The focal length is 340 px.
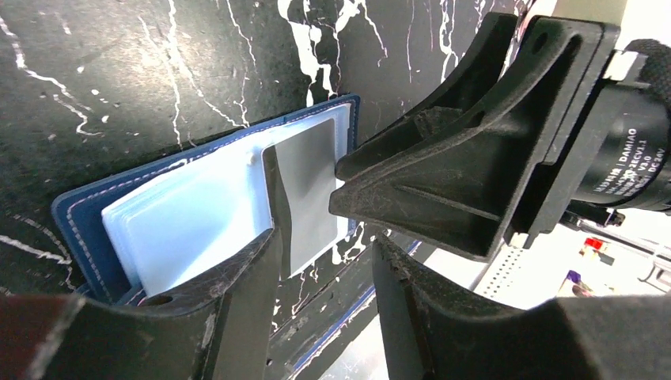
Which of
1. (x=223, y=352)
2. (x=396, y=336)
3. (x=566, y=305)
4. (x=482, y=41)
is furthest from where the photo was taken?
(x=482, y=41)

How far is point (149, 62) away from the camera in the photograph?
0.12m

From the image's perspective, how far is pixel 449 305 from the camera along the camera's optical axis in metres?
0.07

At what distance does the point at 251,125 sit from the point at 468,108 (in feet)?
0.38

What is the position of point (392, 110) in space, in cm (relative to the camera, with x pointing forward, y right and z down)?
(24.2, 4.4, -5.9)

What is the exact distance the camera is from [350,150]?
218 millimetres

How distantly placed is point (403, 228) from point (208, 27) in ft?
0.40

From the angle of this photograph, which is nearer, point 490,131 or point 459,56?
point 490,131

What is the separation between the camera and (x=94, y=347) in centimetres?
3.7

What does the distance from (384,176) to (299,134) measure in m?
0.05

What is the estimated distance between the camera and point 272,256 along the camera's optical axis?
124 millimetres

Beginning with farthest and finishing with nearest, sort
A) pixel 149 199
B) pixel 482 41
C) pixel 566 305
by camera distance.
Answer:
pixel 482 41 → pixel 149 199 → pixel 566 305

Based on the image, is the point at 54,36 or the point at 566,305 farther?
the point at 54,36

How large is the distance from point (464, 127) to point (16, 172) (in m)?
0.16

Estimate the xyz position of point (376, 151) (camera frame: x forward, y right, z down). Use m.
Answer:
(0.199, 0.027, -0.024)

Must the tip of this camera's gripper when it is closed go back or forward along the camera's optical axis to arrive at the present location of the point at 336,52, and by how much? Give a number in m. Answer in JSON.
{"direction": "forward", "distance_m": 0.032}

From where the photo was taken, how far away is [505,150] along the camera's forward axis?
5.61 inches

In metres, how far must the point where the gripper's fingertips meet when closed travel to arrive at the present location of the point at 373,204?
0.03

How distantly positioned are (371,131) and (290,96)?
81mm

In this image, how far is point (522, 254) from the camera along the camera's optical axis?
83.0 cm

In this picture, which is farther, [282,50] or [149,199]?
[282,50]

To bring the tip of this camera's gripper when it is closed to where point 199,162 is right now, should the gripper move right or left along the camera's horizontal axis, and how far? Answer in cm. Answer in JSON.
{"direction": "left", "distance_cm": 5.0}

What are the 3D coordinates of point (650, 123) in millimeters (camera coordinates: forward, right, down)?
(140, 132, -29)

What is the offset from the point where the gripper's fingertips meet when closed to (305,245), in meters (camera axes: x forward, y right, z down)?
(0.058, -0.012, 0.014)

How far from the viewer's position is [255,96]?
0.16 meters

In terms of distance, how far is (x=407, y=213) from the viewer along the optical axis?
0.17m

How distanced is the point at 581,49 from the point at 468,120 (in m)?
0.04
